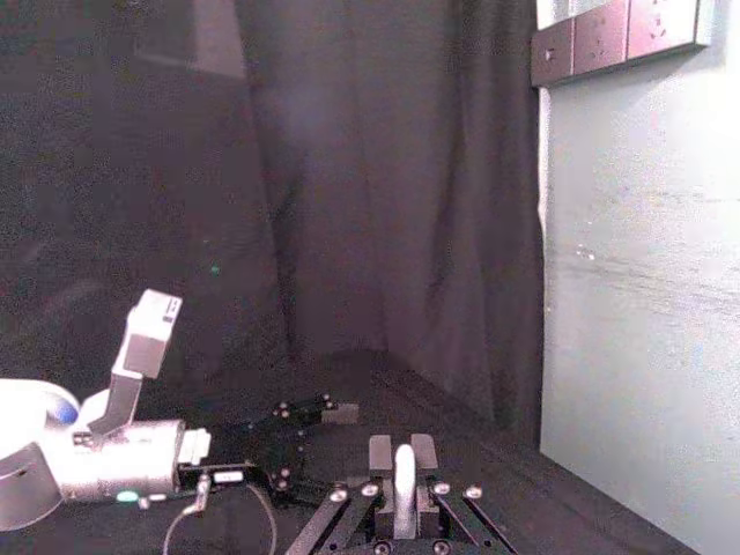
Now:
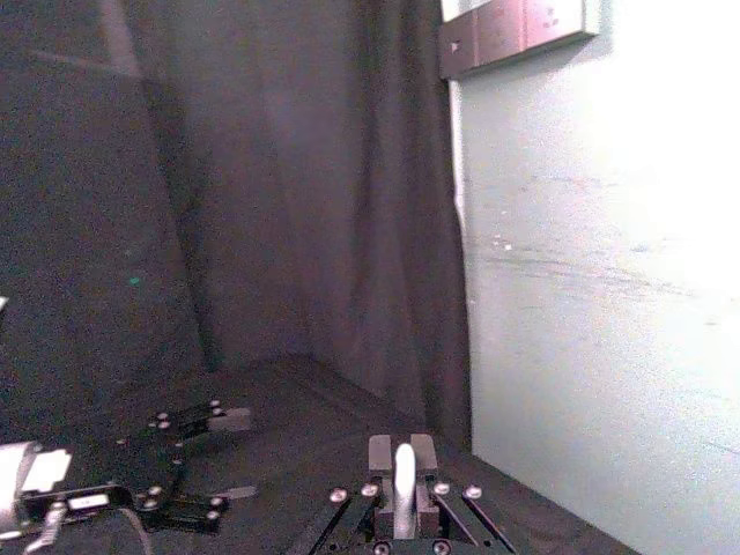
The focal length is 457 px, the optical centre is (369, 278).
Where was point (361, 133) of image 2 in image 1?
[448, 138]
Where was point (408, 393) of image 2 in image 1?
[477, 393]
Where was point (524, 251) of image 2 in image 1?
[609, 262]
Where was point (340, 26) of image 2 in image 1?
[435, 32]
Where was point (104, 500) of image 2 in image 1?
[240, 476]
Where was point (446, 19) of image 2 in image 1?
[541, 27]
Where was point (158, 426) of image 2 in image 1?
[281, 414]
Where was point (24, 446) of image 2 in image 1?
[176, 424]
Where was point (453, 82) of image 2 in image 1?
[544, 90]
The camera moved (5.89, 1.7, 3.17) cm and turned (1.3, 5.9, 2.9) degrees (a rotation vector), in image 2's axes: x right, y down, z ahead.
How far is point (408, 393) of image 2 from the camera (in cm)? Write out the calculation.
In image 1: (477, 393)
Lens distortion: small
With the camera's turn undone = (477, 393) rotated by (-1.3, -5.9, -2.9) degrees = (435, 397)
Shift in x = 435 − 408 = 27 px
Pixels from centre = 435 − 369 = 66 px
Depth = (focal length × move right − pixels from centre × move ahead) / shift = (457 × 5.89 − 66 × 3.17) / 27 = (2691.73 − 209.22) / 27 = 2482.51 / 27 = 91.9 cm
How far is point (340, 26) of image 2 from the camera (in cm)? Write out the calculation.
In image 1: (435, 32)
Lens distortion: small
With the camera's turn undone = (435, 32) rotated by (-1.3, -5.9, -2.9) degrees = (375, 45)
Shift in x = 375 − 340 = 35 px
Pixels from centre = 375 − 369 = 6 px
Depth = (focal length × move right − pixels from centre × move ahead) / shift = (457 × 5.89 − 6 × 3.17) / 35 = (2691.73 − 19.02) / 35 = 2672.71 / 35 = 76.4 cm
